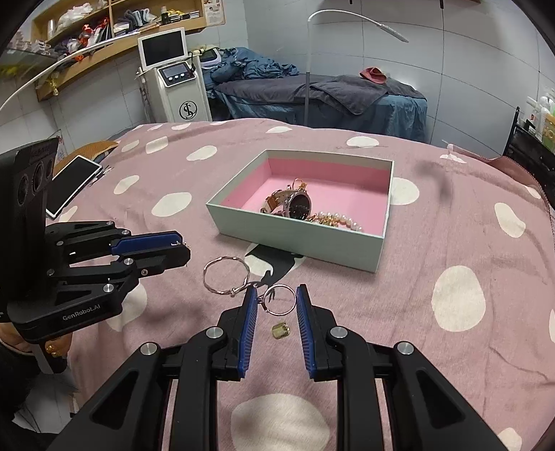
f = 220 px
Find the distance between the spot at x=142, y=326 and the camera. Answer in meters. ~0.173 meters
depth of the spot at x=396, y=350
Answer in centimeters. ~6.2 centimeters
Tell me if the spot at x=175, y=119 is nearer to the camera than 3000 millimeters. yes
